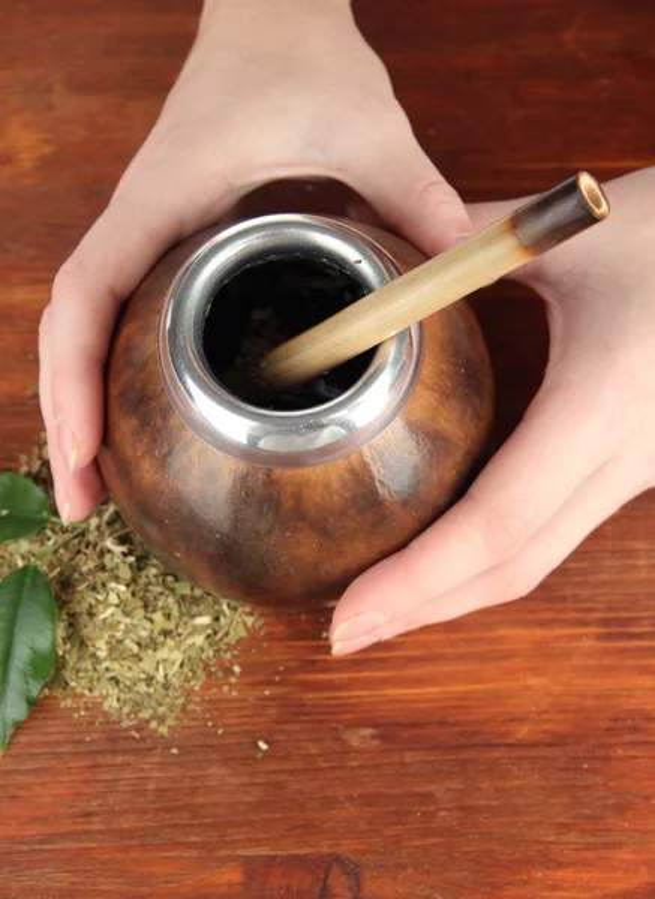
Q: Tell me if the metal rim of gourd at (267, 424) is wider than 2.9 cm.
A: yep
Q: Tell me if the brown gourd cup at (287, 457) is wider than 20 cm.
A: nope
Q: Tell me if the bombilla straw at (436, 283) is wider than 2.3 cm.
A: nope
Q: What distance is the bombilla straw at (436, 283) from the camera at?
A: 35.1 cm
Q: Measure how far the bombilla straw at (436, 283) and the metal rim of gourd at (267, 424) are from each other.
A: 5.1 cm
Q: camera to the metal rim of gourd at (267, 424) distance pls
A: 36.8 cm
